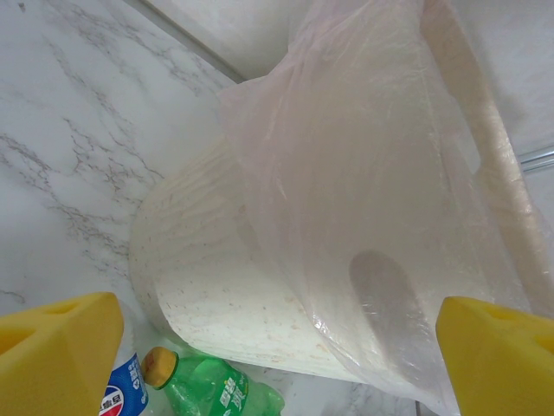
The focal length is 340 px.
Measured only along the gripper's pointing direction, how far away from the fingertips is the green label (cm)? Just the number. 11.2
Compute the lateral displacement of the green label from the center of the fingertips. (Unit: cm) left by 4.3
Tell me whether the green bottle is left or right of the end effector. left
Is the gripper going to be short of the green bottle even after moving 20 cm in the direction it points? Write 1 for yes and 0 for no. 0
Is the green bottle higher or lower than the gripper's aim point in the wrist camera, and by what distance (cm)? down by 21.4
